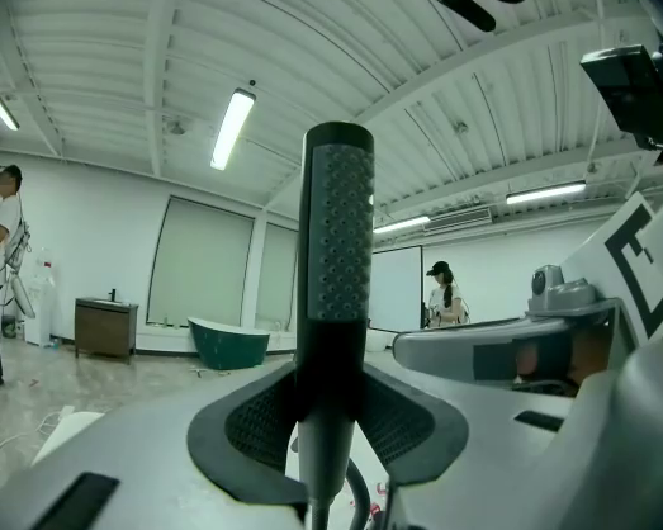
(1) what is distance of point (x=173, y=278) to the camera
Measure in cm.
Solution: About 361.6 cm.
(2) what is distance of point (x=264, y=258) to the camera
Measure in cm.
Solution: About 524.7 cm.
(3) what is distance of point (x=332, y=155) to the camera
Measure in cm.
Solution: About 7.3 cm.
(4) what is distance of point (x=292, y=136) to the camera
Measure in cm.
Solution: About 322.7 cm.
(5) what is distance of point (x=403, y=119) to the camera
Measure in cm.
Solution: About 273.3 cm.
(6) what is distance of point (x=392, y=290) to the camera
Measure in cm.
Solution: About 289.5 cm.
